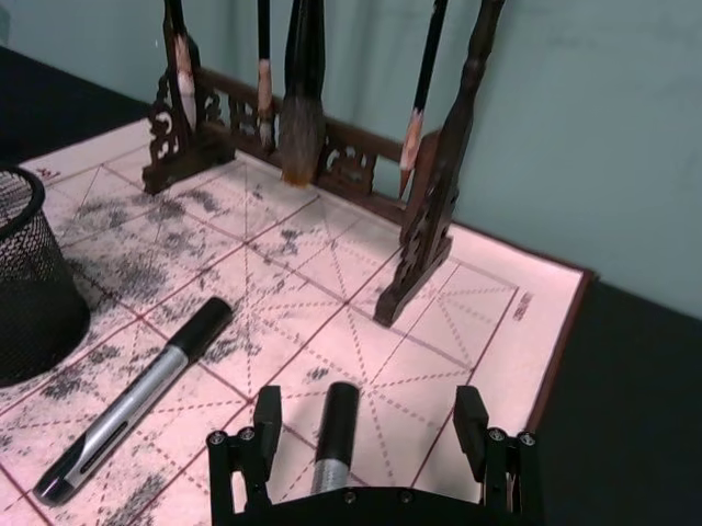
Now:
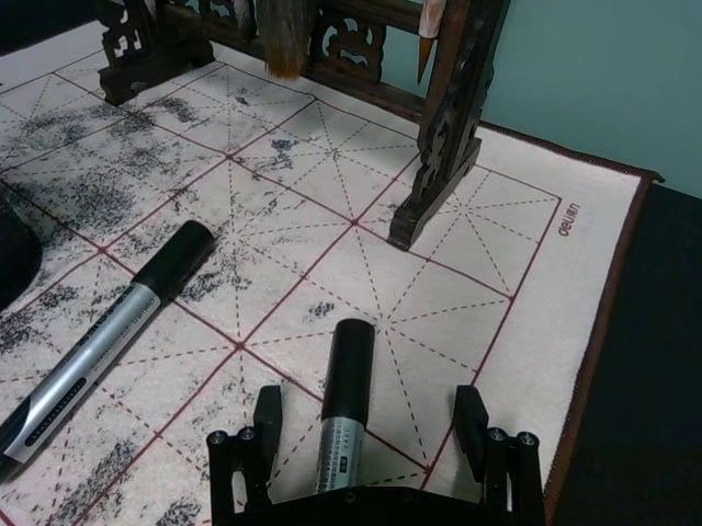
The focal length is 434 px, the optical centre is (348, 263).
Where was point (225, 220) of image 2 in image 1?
[241, 296]
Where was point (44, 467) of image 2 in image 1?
[90, 493]
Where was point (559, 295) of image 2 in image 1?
[511, 368]
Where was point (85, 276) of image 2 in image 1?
[125, 338]
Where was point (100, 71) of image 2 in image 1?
[143, 168]
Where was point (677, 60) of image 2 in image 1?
[601, 186]
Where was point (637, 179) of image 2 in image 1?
[580, 274]
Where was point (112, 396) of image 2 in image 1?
[146, 438]
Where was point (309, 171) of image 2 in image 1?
[311, 258]
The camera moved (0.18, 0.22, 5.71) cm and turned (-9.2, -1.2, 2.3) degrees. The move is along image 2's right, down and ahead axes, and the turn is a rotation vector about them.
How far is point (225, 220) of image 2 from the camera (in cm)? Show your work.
In image 1: (241, 296)
Lens distortion: small
Corrected for the turn = (241, 296) rotated by (9.2, 1.2, -2.3) degrees = (251, 230)
Shift in x = 251 − 225 = 26 px
Pixels from centre = 251 − 348 = -97 px
Depth = (focal length × move right − pixels from centre × move ahead) ÷ shift = (434 × 0.18 − (-97) × 5.71) ÷ 26 = (78.12 − (-553.87)) ÷ 26 = 631.99 ÷ 26 = 24.3 cm
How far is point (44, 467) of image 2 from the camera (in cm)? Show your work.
In image 1: (90, 493)
Lens distortion: small
Corrected for the turn = (90, 493) rotated by (9.2, 1.2, -2.3) degrees = (126, 417)
Shift in x = 126 − 44 = 82 px
Pixels from centre = 126 − 348 = -222 px
Depth = (focal length × move right − pixels from centre × move ahead) ÷ shift = (434 × 0.18 − (-222) × 5.71) ÷ 82 = (78.12 − (-1267.62)) ÷ 82 = 1345.74 ÷ 82 = 16.4 cm
